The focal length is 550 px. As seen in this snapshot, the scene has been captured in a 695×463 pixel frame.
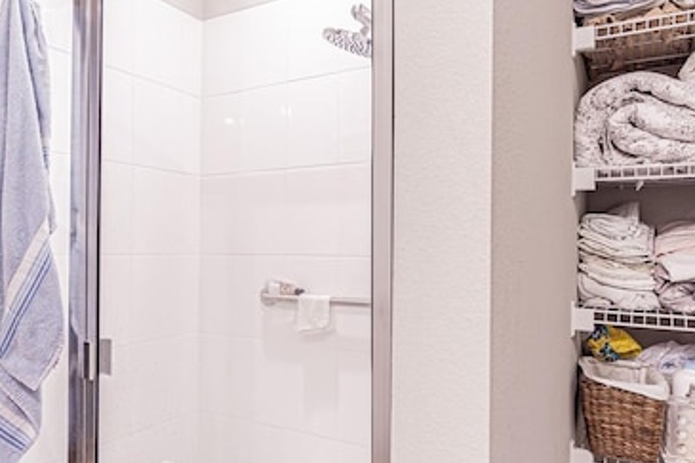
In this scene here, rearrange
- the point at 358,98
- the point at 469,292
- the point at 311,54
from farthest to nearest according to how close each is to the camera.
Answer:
the point at 311,54, the point at 358,98, the point at 469,292

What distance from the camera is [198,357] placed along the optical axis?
3.80ft

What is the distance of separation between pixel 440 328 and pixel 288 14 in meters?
0.73

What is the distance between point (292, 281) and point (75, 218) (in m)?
0.48

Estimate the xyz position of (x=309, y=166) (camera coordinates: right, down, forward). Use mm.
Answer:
(-75, -126, 1085)

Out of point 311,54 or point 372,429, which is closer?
point 372,429

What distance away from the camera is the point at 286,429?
3.68 ft

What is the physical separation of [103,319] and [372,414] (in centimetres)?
65

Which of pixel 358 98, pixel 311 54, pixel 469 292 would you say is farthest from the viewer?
pixel 311 54

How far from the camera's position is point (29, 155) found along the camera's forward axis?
925mm

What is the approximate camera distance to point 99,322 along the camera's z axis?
3.73ft

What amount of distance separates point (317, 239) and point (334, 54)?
351 mm

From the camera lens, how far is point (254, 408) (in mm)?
1137

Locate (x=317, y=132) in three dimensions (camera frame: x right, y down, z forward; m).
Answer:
(-0.06, -0.19, 1.07)

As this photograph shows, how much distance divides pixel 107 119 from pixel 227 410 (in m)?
0.66

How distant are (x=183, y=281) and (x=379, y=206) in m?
0.56

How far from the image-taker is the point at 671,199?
1.32 meters

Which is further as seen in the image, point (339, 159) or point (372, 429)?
point (339, 159)

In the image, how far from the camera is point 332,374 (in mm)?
1066

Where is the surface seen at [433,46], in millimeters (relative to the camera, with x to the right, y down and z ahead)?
(113, -243, 734)

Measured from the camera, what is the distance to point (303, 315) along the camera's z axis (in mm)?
1100

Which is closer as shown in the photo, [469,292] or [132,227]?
[469,292]

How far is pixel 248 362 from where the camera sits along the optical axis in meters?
1.14
